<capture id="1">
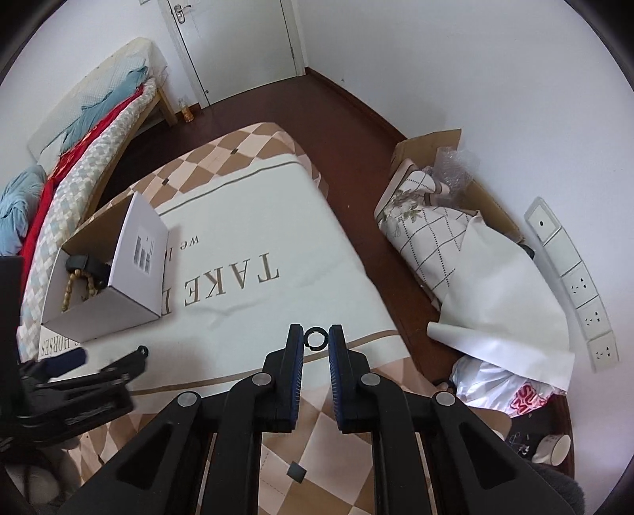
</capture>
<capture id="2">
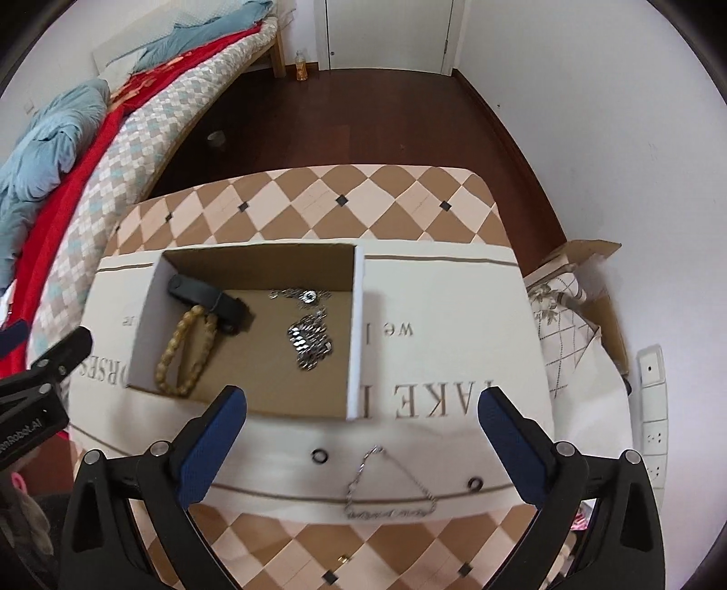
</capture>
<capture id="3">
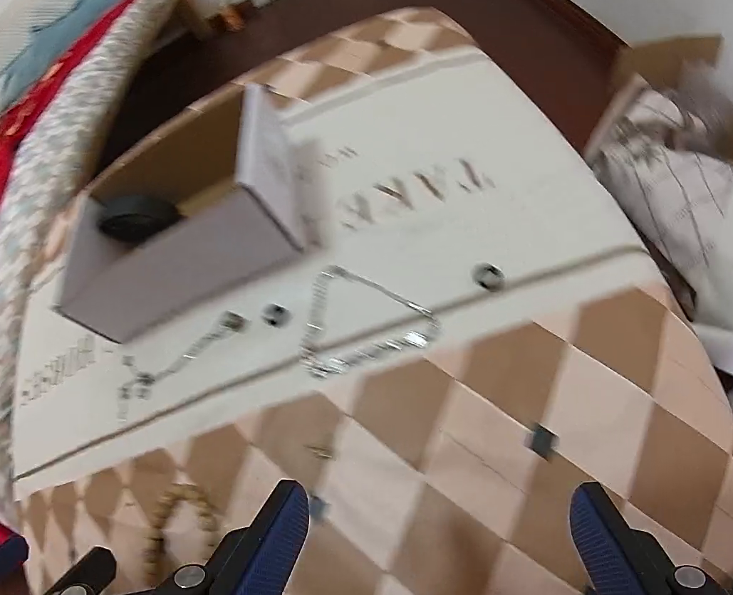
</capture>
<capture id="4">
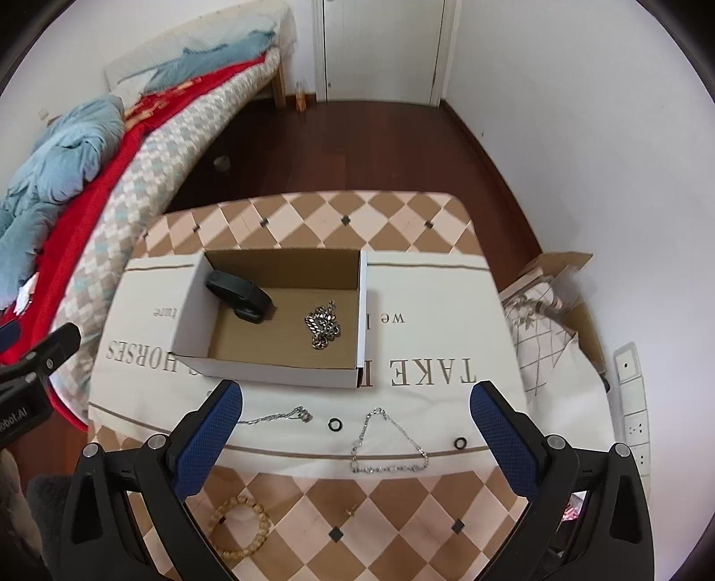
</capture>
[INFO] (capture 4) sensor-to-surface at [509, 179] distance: 102.5 cm.
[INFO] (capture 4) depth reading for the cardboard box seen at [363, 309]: 23.5 cm.
